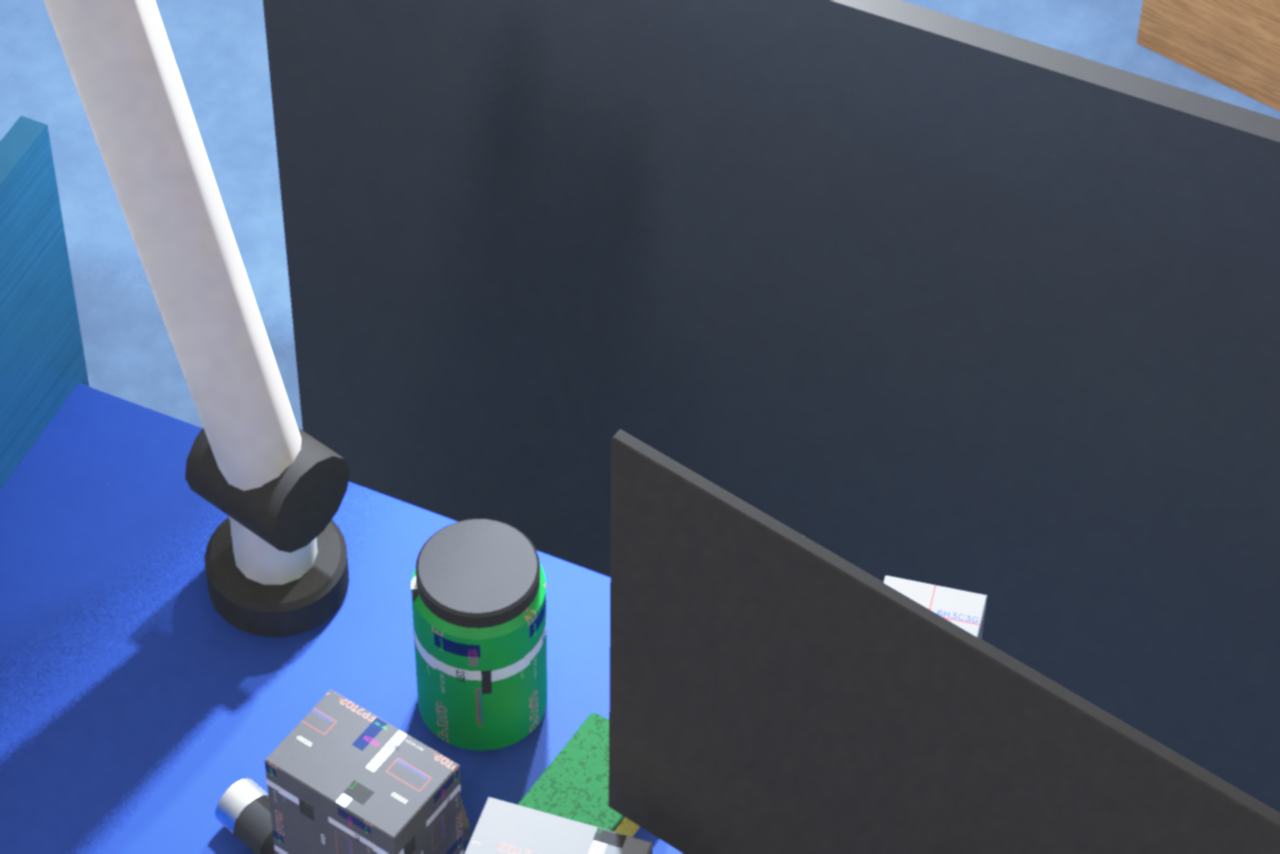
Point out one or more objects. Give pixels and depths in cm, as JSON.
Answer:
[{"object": "jar", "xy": [480, 634], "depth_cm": 225.4}]

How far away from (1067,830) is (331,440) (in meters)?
1.267

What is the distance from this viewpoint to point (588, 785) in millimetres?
2288

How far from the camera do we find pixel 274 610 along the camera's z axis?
93.82 inches

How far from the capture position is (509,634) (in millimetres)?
2259

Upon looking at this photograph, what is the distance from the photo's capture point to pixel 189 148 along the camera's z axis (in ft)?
6.677

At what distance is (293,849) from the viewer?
2.213 metres

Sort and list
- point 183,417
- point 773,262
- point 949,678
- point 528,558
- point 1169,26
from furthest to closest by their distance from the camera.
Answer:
point 1169,26 > point 183,417 > point 773,262 > point 528,558 > point 949,678

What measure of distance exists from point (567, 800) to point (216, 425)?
320mm

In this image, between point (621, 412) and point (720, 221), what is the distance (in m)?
0.263

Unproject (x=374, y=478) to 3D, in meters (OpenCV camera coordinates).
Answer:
(-0.222, 0.043, 3.061)

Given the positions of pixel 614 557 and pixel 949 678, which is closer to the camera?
pixel 949 678

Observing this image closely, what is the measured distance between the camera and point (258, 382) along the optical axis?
87.59 inches

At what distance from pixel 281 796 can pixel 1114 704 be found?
893 mm

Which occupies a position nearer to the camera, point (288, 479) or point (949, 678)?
point (949, 678)

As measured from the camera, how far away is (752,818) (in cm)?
208.9

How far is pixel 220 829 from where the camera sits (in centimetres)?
231.1

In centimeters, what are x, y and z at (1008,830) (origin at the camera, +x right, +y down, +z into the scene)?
(19.4, 21.3, 192.7)
